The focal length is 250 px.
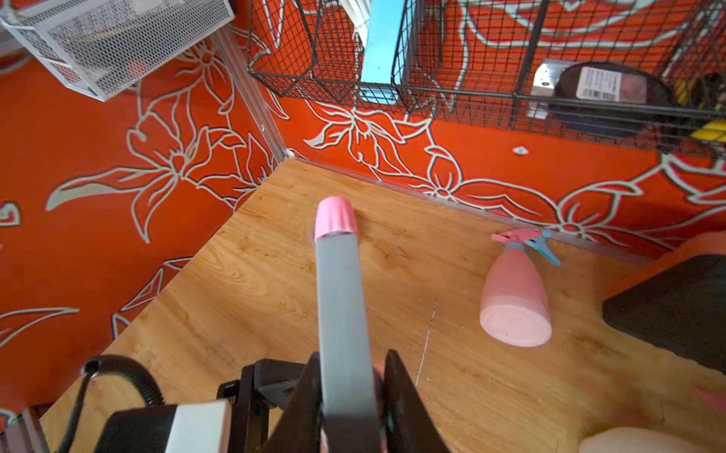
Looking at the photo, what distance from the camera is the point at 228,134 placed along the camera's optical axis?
2.171 ft

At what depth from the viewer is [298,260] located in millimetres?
544

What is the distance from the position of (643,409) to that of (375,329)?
34.2 centimetres

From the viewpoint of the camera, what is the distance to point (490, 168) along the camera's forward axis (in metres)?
0.464

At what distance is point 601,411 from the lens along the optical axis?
315 millimetres

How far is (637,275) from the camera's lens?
1.012ft

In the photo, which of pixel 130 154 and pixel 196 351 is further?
pixel 130 154

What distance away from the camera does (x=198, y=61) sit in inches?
22.03

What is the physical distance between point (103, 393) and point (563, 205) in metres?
0.883

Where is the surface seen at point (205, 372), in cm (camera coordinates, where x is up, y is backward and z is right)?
(-25.0, -44.8, -26.5)

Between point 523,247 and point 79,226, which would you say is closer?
point 523,247

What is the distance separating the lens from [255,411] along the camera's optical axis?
0.597 ft

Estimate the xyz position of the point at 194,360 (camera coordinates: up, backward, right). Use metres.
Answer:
(-0.239, -0.465, -0.295)

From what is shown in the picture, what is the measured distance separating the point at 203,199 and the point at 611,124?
2.470 feet

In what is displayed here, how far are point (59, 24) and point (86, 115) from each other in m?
0.201

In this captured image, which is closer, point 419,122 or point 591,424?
point 591,424

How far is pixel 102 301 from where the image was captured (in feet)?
1.772
